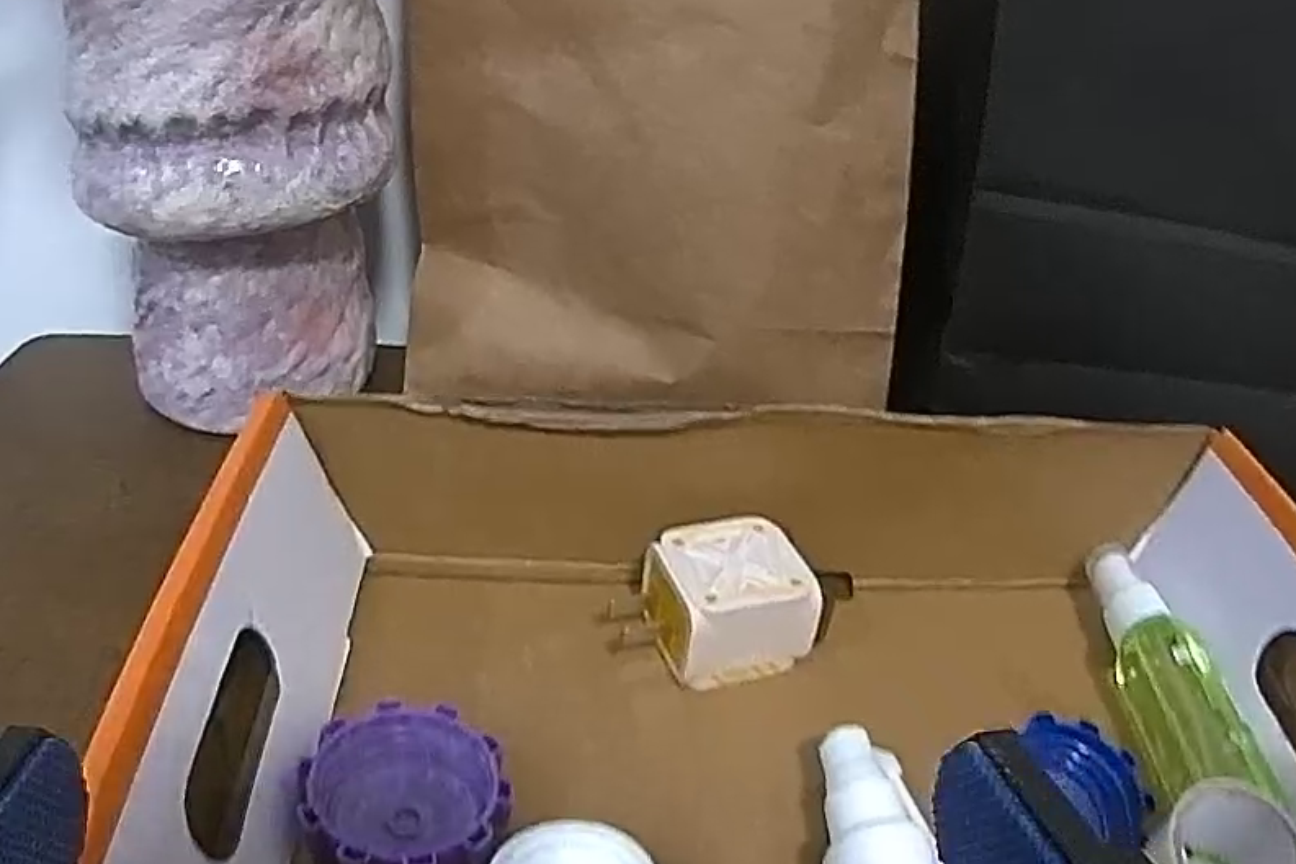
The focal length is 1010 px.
Would a block dropped immediately to the image-right of the cream plug adapter crowd the space between the cream plug adapter and the green spray bottle at pixel (1177, 712)?

yes

In this frame rotated by 180 degrees, is the cream plug adapter to the left or right of the green spray bottle at pixel (1177, 712)?

right

Which half of the photo could be discarded by mistake without losing the purple cap at pixel (401, 794), right or left?

right

If the picture were mirrored top-to-bottom, would the purple cap at pixel (401, 794) then sit nearer the top edge than the cream plug adapter?

yes

